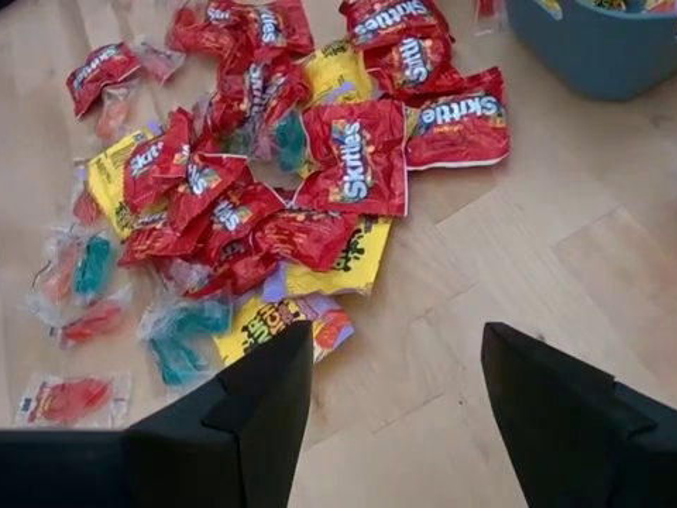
- Work out the camera-relative left/right, up/down and forward/back move that takes the red packet @ (357, 131) to the spot where the blue bin @ (614, 51) is. (in centimeters) No need to be exact.
- 13 cm to the right, 3 cm up and 6 cm back
- The yellow packet @ (263, 318) is the destination. Which way should the blue bin @ (614, 51) be pushed: left or right?
- left
- Taking the blue bin @ (614, 51) as the starting point, is the yellow packet @ (263, 318) up or down in the frame?
- down
